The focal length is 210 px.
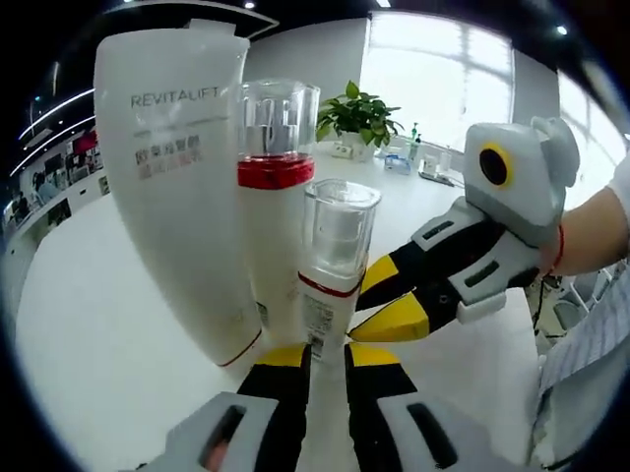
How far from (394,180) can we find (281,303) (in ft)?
2.009

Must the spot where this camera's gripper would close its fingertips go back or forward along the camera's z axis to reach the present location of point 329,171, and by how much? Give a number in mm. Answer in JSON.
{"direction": "forward", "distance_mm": 477}

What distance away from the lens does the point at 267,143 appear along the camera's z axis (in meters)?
0.080

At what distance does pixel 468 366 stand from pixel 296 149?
0.208 meters

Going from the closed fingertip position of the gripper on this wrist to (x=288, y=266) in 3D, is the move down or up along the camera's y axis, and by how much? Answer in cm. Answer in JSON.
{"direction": "up", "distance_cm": 4.0}

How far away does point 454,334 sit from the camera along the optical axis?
15.9 centimetres

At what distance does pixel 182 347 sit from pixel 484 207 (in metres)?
0.245

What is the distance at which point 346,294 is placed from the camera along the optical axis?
0.092 m

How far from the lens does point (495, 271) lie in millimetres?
83

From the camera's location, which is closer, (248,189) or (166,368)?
(248,189)

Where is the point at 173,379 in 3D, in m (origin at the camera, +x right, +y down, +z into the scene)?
(-0.110, 0.096, 0.100)

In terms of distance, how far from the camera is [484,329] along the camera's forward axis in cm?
16.0

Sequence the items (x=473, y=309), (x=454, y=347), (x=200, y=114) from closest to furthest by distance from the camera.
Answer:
1. (x=200, y=114)
2. (x=473, y=309)
3. (x=454, y=347)

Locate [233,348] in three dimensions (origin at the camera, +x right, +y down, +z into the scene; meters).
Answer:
(-0.050, 0.055, 0.098)

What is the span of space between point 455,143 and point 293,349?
239.7 centimetres

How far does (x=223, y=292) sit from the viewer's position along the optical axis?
3.23 inches

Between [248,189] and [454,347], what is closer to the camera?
[248,189]

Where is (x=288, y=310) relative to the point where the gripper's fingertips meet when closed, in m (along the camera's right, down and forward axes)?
(-0.020, -0.010, 0.006)

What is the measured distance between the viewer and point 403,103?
1.716 m

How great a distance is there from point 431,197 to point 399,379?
57.4 cm

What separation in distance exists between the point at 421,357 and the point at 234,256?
0.158 meters

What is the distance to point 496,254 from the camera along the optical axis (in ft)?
0.291

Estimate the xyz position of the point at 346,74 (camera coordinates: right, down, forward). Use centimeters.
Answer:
(25.5, -201.6, 176.9)

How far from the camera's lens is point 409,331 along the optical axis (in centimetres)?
9.2

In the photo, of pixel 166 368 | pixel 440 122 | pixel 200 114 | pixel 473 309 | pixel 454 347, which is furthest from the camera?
pixel 440 122

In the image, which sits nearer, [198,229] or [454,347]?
[198,229]

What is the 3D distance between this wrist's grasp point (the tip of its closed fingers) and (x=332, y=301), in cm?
4.0
